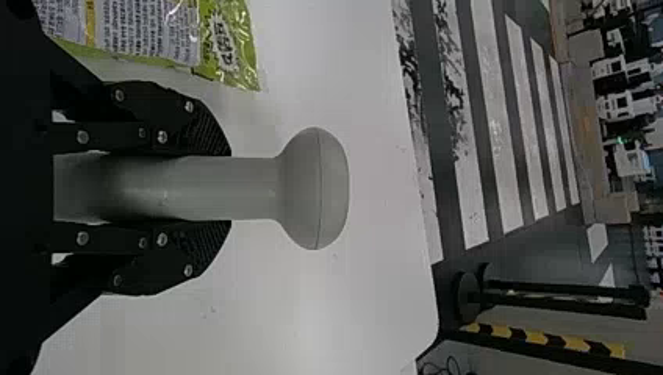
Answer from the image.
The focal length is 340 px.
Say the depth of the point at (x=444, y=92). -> 2.37 meters
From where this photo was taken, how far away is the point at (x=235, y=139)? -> 0.34 meters
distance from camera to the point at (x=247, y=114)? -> 0.36 meters
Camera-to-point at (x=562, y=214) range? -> 4.28 meters
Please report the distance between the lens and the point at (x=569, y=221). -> 4.56 meters
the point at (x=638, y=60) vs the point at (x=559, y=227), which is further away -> the point at (x=638, y=60)
